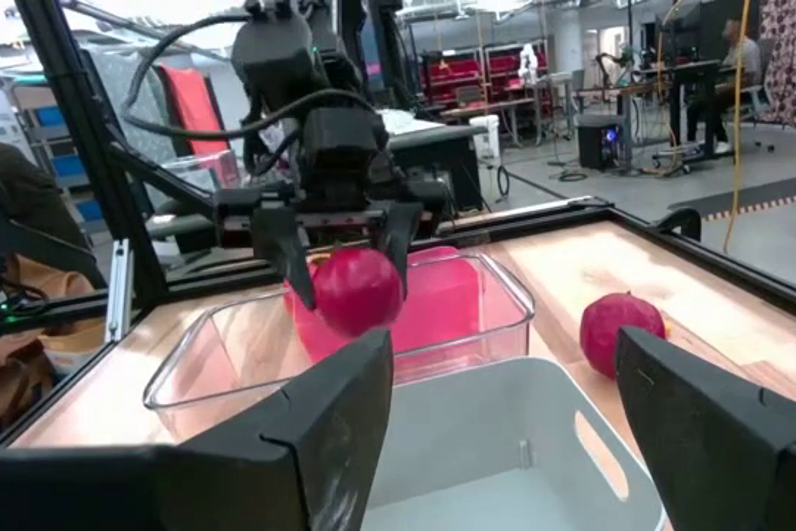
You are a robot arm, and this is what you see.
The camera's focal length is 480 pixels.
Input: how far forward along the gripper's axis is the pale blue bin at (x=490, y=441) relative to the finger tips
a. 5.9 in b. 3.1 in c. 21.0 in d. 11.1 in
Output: a
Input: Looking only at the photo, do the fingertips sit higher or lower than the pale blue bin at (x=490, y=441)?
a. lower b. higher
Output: b
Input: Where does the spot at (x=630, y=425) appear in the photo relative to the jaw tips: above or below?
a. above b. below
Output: b
